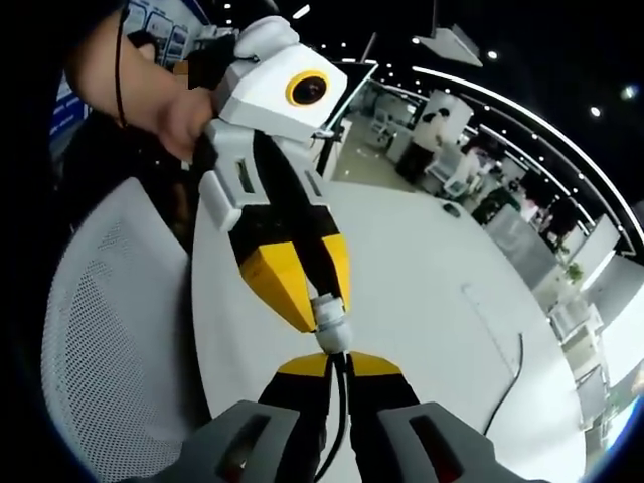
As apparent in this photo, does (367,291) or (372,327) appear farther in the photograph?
(367,291)

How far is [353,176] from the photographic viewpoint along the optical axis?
2.665 meters

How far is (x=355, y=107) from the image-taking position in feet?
14.737

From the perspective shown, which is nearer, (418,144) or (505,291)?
(505,291)

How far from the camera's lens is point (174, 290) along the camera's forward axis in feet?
0.775

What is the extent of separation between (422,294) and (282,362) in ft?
1.007

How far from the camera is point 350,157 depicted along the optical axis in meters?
3.169

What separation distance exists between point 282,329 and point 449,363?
296 millimetres

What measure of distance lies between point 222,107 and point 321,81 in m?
0.060

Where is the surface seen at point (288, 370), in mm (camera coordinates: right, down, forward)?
(-18, 51, 79)

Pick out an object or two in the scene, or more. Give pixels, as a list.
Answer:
- cable (340,398)

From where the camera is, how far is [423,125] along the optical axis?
288.1cm

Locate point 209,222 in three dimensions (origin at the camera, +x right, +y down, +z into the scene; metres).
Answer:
(-0.229, -0.051, 0.352)

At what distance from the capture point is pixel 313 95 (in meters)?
0.105

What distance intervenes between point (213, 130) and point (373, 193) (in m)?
0.624

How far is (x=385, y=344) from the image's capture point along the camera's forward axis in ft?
0.979

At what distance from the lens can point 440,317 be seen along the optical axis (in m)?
0.376

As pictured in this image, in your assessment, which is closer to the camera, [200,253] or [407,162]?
[200,253]
